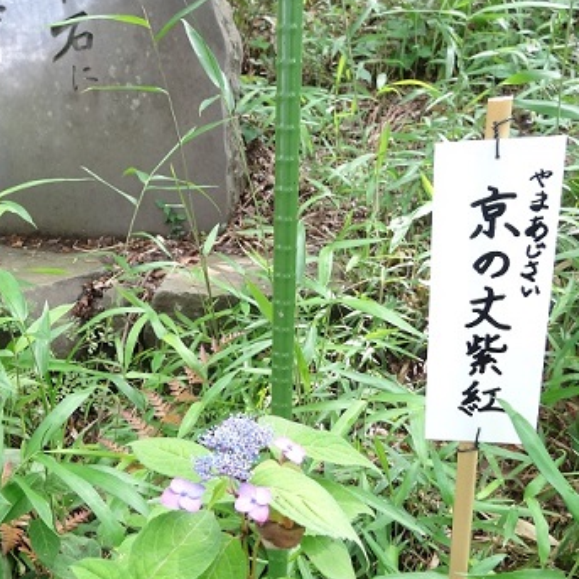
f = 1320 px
range to the white wooden sign at pixel (490, 282) = 1.053 m.
the wooden stake at pixel (463, 514) distance from viewpoint = 1.111 m.
depth reading for point (493, 157) = 1.014 m.
more distant: point (218, 451) or point (441, 427) = Point (441, 427).
the wooden stake at pixel (463, 514) distance from the white wooden sign at pixel (490, 282) = 0.201 m.
depth reading for point (475, 360) = 1.074 m.
Euclidean point (475, 360)–point (493, 157) = 0.167 m.
